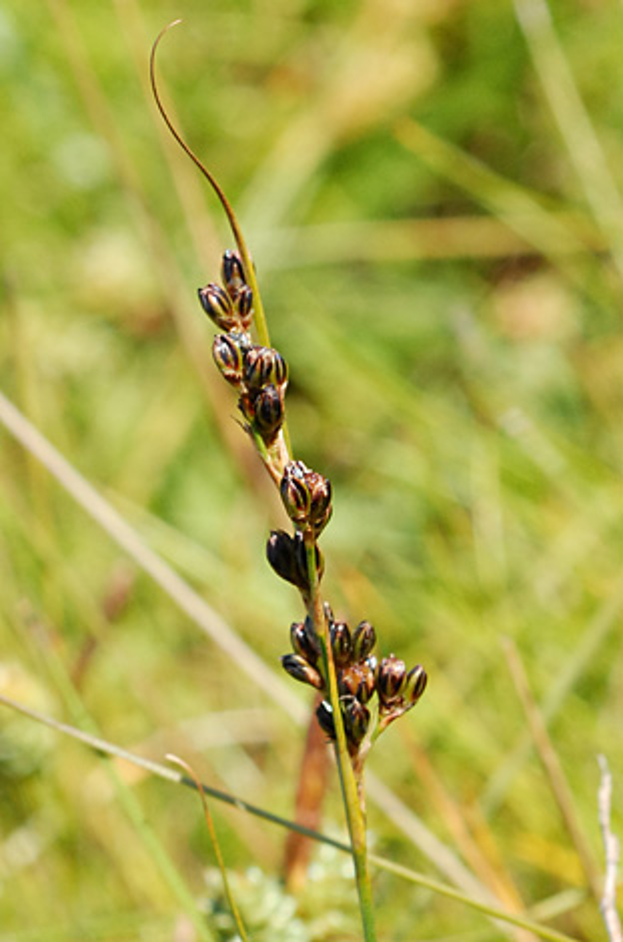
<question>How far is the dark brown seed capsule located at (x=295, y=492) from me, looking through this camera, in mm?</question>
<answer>From the lens, the dark brown seed capsule located at (x=295, y=492) is about 122 mm away.</answer>
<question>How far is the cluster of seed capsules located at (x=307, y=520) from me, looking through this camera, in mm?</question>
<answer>From the lens, the cluster of seed capsules located at (x=307, y=520) is about 123 mm away.</answer>
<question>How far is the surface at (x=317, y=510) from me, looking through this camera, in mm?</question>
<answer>From the lens, the surface at (x=317, y=510) is about 123 mm away.</answer>
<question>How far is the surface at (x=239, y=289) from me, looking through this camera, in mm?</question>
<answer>From the lens, the surface at (x=239, y=289) is about 127 mm away.</answer>
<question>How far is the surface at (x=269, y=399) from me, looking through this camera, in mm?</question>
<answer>From the lens, the surface at (x=269, y=399) is about 122 mm away.</answer>
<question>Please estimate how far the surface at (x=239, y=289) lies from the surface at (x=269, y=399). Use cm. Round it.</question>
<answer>Taking depth into account, the surface at (x=239, y=289) and the surface at (x=269, y=399) are 1 cm apart.</answer>
